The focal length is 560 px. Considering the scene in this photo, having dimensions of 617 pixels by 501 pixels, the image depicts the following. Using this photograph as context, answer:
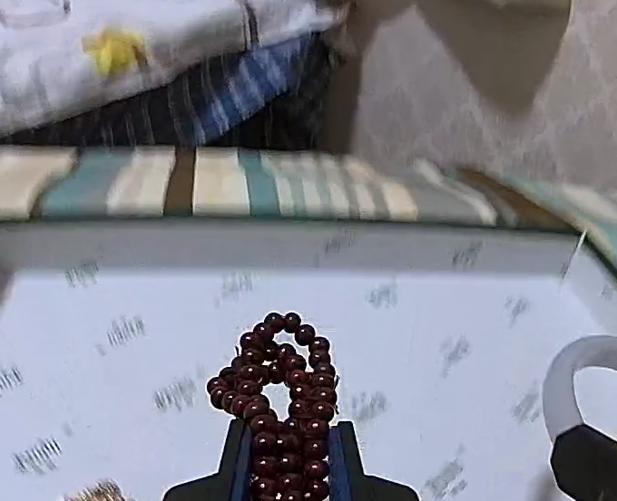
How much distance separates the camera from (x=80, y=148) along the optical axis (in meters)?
0.657

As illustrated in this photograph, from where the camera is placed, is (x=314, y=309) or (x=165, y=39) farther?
(x=165, y=39)

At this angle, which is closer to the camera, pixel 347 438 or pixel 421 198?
pixel 347 438

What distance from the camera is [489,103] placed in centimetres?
87.9

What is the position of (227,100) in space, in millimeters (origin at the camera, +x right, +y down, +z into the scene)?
(-118, -223, 800)

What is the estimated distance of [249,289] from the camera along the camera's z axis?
0.889ft

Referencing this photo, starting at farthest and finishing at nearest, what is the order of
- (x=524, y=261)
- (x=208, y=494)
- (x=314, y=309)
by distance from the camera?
(x=524, y=261), (x=314, y=309), (x=208, y=494)

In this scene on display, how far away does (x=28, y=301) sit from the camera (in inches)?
9.47

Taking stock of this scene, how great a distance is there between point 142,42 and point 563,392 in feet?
2.230

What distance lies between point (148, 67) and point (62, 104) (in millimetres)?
132

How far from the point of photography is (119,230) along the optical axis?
0.256 meters

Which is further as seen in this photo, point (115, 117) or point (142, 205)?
point (115, 117)

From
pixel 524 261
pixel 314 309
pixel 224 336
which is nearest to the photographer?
pixel 224 336

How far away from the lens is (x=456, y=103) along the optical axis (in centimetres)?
91.5

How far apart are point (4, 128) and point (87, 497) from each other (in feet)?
1.675

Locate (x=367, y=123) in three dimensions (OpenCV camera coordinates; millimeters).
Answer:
(110, -241, 1038)

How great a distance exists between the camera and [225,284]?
27.1cm

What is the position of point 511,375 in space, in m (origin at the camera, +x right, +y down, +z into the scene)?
(0.095, 0.057, 0.245)

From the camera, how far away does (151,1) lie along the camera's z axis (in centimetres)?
74.5

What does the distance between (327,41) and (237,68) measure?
22.3 centimetres

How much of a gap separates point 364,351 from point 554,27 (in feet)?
2.428

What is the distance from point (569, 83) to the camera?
2.576 ft

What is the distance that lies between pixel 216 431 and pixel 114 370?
5.2cm
